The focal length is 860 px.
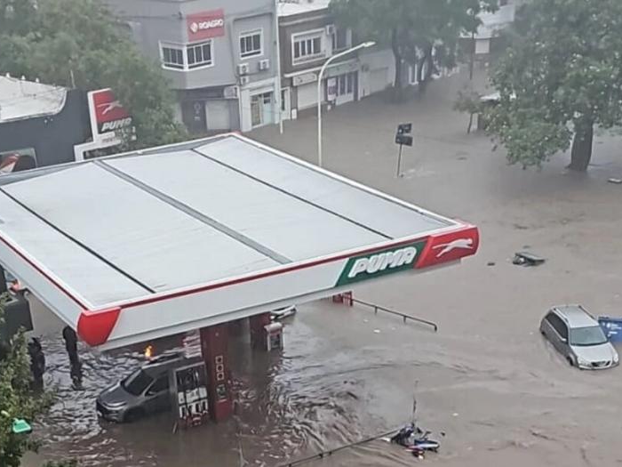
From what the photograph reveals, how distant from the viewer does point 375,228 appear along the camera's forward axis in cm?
1756

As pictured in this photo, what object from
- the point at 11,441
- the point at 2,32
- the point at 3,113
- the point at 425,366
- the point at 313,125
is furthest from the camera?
the point at 313,125

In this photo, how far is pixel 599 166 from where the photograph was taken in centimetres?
3452

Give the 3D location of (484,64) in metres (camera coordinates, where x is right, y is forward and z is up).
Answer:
(11.19, 56.01, 10.90)

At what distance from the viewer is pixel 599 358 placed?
1909 centimetres

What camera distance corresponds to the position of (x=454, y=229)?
1687 centimetres

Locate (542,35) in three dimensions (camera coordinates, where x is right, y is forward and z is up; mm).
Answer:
(8411, 31711, 7217)

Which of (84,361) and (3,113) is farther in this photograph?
(3,113)

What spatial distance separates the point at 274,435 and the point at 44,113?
16894mm

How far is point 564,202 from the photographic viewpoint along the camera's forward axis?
101 feet

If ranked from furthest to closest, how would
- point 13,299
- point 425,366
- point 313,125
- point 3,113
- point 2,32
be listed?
point 313,125
point 2,32
point 3,113
point 425,366
point 13,299

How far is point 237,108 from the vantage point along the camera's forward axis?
41.4m

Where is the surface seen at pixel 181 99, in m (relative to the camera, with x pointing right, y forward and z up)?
(-6.22, 40.86, 6.45)

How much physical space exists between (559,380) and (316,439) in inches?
222

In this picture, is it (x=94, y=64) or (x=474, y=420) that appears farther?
(x=94, y=64)

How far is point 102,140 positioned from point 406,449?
1877cm

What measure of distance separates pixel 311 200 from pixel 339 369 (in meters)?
3.88

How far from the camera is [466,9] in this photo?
1748 inches

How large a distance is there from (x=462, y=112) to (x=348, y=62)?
8.29 meters

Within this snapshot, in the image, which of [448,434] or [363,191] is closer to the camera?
[448,434]

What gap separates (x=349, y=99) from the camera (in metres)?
47.7

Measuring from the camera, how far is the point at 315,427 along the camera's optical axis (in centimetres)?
1719

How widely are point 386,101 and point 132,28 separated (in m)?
14.7
